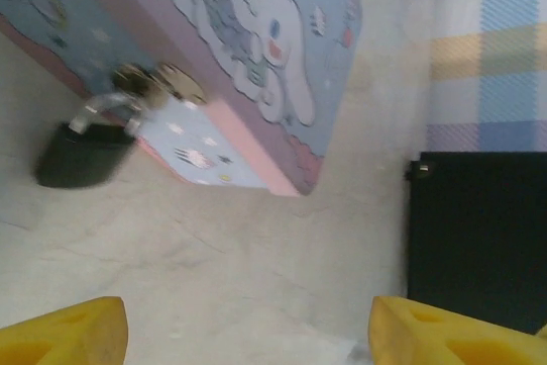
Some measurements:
Query: I need the width of the padlock at column 85, row 152.
A: 128 millimetres B: 276 millimetres C: 59 millimetres D: 27 millimetres
Result: D
Query: How far away does the padlock at column 85, row 152 sit from the point where this was shot?
A: 239 millimetres B: 145 millimetres C: 395 millimetres D: 653 millimetres
Result: B
